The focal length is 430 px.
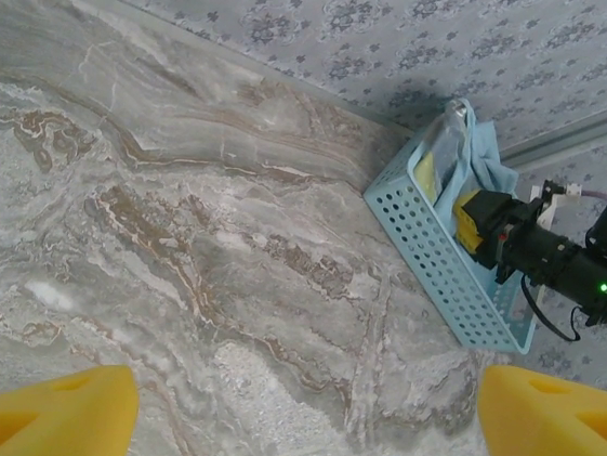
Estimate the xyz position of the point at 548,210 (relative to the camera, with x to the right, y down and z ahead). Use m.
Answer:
(0.297, -0.021, 0.514)

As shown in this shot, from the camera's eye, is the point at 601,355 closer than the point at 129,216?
No

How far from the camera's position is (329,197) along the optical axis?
49.6 cm

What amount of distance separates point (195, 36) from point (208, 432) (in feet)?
1.220

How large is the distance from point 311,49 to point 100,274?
1.098 feet

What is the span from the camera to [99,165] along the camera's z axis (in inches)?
13.20

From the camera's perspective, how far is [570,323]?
0.648 m

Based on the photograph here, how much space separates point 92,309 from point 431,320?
419 mm

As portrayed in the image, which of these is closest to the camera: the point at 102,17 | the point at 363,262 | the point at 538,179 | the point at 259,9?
the point at 102,17

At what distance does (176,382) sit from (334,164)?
30.5cm

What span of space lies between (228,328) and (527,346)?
1.281 feet

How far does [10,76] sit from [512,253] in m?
0.506

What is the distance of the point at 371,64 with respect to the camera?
51.9cm

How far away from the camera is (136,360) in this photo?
317 mm

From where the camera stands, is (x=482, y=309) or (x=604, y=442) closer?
(x=604, y=442)

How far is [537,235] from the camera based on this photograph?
1.538 ft

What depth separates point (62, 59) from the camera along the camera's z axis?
337 mm

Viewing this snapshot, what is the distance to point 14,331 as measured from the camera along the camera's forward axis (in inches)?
10.75

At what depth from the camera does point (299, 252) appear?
0.446 metres

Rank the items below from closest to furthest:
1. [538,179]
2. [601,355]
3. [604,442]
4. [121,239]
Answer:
[604,442] → [121,239] → [601,355] → [538,179]

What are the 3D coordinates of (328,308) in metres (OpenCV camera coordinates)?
(0.026, 0.085, 0.452)

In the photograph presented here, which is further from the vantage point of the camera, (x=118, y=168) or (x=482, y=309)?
(x=482, y=309)

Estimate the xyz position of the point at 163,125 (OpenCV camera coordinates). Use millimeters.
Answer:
(-126, -93, 381)
